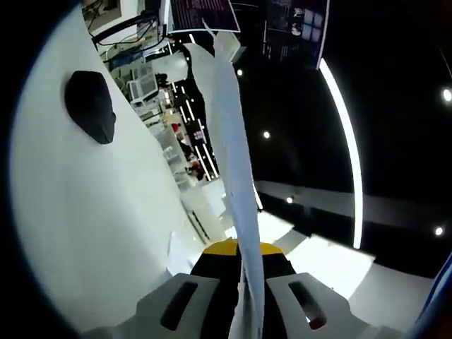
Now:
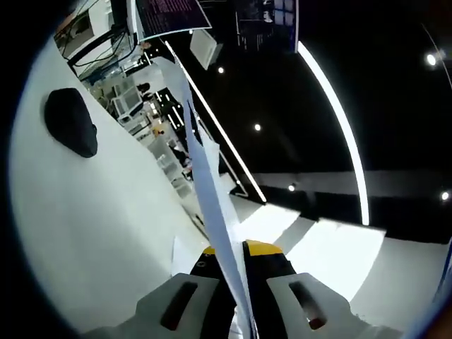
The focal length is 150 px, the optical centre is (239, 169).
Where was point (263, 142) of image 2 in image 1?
[269, 150]
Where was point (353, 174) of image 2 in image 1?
[352, 196]
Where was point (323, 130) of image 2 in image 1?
[331, 148]
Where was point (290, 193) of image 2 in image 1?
[287, 205]
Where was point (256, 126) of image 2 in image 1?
[265, 133]
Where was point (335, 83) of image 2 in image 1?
[349, 104]
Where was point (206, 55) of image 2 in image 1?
[228, 54]
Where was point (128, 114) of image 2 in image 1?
[142, 100]
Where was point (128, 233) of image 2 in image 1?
[131, 224]
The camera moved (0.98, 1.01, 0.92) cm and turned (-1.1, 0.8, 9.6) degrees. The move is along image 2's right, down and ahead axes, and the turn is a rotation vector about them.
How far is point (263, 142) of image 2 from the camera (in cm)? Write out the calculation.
In image 1: (269, 150)
Lens distortion: small
Without the rotation = (269, 150) rotated by (1.1, -0.8, -9.6) degrees = (263, 143)
Shift in y = 143 - 142 = 1 px, too small to triangulate
Depth ≈ 342.5 cm
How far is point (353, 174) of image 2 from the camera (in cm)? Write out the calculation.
In image 1: (352, 196)
Lens distortion: too large to triangulate
Depth ≈ 192.7 cm
